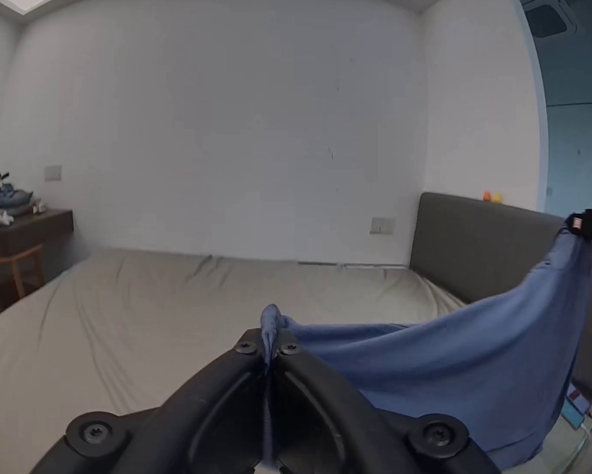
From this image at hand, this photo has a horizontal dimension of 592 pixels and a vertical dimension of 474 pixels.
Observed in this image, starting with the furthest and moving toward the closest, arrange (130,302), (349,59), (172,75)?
(349,59)
(172,75)
(130,302)

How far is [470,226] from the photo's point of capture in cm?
103.0

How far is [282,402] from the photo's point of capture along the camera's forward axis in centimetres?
8.5

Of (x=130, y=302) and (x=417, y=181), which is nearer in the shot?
(x=130, y=302)

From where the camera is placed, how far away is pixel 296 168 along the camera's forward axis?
52.33 inches

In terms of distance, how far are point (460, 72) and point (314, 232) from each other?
1324 millimetres

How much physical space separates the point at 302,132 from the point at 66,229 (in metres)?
1.588

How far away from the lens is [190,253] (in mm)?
1345

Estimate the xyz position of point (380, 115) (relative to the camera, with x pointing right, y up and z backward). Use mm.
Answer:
(529, 723, -1328)

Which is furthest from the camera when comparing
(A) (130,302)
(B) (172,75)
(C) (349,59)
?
(C) (349,59)

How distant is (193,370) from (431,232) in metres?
1.385

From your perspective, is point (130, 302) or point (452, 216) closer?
point (130, 302)

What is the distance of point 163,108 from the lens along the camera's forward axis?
43.40 inches

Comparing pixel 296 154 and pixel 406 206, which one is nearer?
pixel 296 154

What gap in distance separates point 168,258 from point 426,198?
5.134 feet

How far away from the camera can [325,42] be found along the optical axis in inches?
45.77

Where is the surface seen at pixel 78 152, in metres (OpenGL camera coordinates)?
(-1.323, 0.516, -1.043)

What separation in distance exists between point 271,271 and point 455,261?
982 mm

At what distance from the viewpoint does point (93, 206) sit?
1.156 meters

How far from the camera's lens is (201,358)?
60.2 cm

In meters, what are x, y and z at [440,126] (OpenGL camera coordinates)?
(0.922, 0.667, -1.280)

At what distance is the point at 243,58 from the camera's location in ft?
3.648

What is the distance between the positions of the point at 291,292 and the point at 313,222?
19.40 inches
